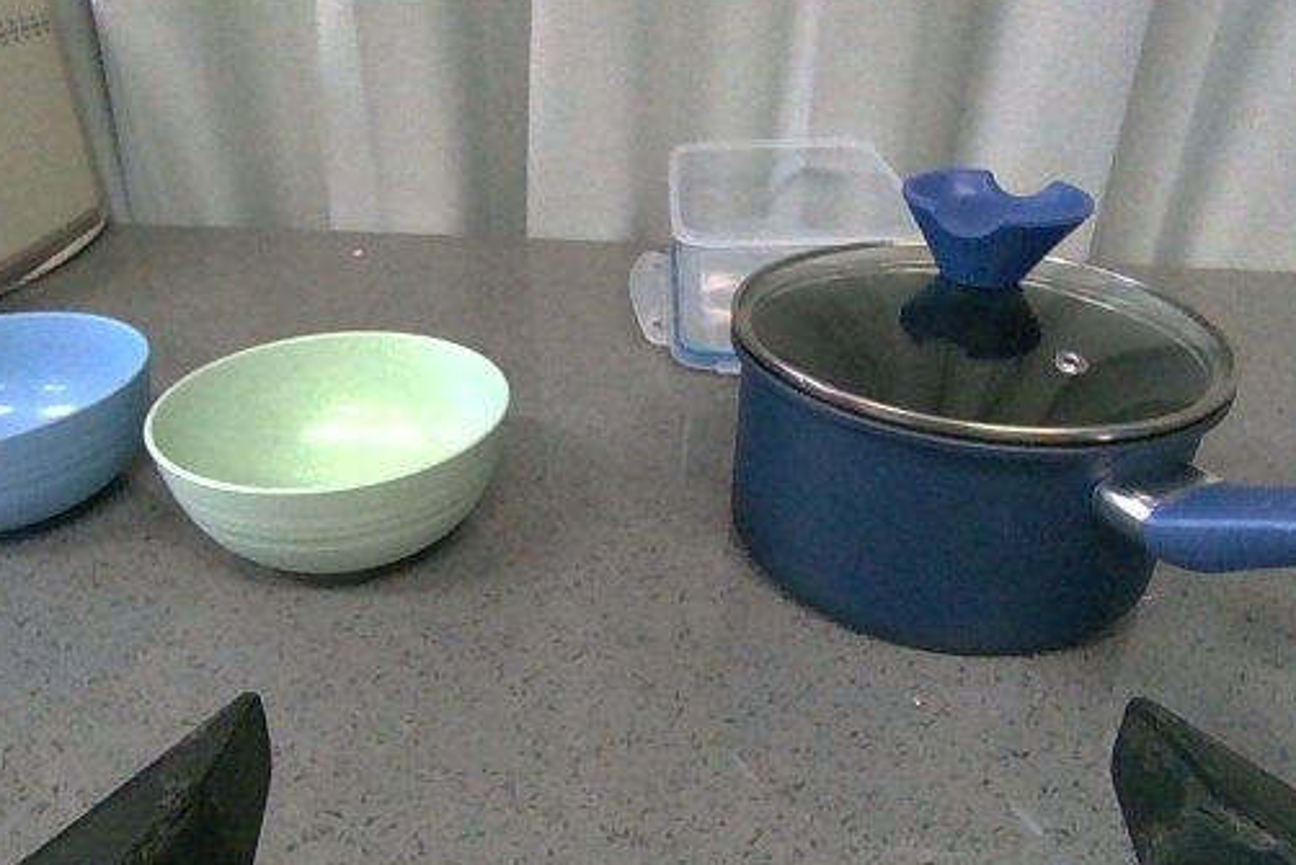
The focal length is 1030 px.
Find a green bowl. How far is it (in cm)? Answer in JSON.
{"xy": [318, 453], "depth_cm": 44.0}
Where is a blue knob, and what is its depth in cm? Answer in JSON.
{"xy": [990, 236], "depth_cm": 32.8}
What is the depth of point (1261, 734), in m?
0.316
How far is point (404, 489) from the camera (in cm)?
34.7
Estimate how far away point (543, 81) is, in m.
0.692
